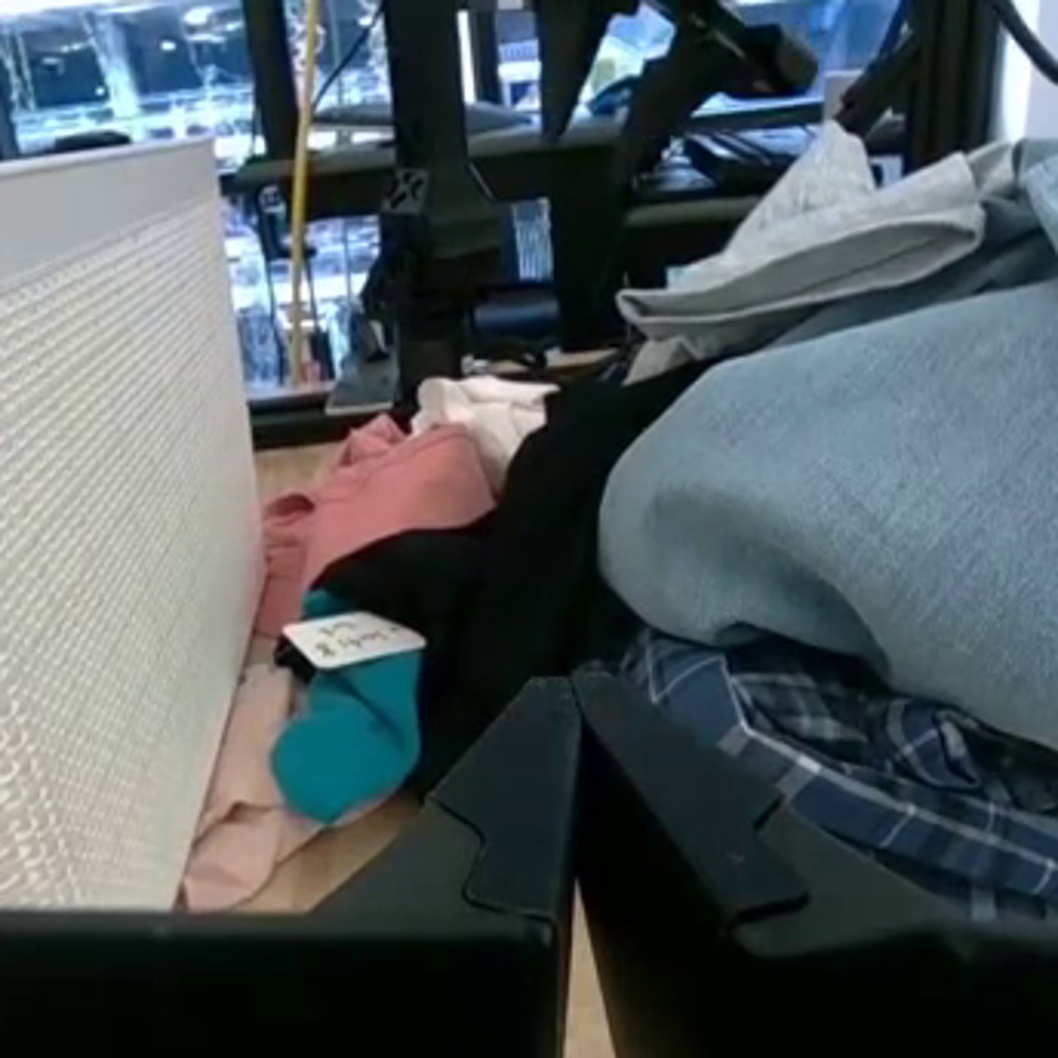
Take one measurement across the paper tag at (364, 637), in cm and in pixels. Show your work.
True size ≈ 4.7 cm
Endpoints: (296, 648), (408, 630)
Size in the image = √((408 − 296)² + (648 − 630)²) = 113 px
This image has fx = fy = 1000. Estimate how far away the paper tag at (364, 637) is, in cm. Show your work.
Depth = focal length × true size ÷ size in the image = 1000 × 4.7 ÷ 113 = 41.6 cm
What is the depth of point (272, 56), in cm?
129.5
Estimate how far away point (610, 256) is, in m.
1.301
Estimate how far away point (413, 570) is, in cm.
43.8
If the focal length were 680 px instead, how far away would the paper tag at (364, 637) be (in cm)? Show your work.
Depth = focal length × true size ÷ size in the image = 680 × 4.7 ÷ 113 = 28.3 cm
